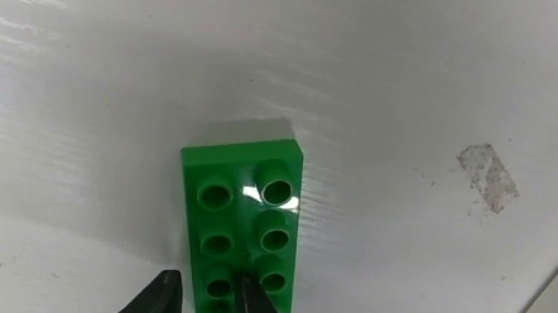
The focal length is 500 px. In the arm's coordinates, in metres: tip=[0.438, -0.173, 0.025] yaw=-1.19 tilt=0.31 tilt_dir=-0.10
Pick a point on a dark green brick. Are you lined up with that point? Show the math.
Dark green brick: at (245, 225)
Going straight down, the gripper lands at: (199, 282)
Gap right in the picture ≈ 0.014 m
Gap up in the picture ≈ 0.020 m
Picture right, in the arm's axes = (cos(yaw), sin(yaw)) = (cos(-1.19), sin(-1.19)) = (0.372, -0.928)
Picture up, in the arm's axes = (-sin(yaw), cos(yaw)) = (0.928, 0.372)
Move = gap right * picture right + gap up * picture up = 0.014 * (0.372, -0.928) + 0.020 * (0.928, 0.372) = (0.024, -0.006) m
Goal = tip + move = (0.438, -0.173) + (0.024, -0.006) = (0.462, -0.179) m
Distance to move = sqrt(0.024^2 + (-0.006)^2) = 0.025 m
Lined up (within 0.02 m)? 0.025 >= 0.02, so no
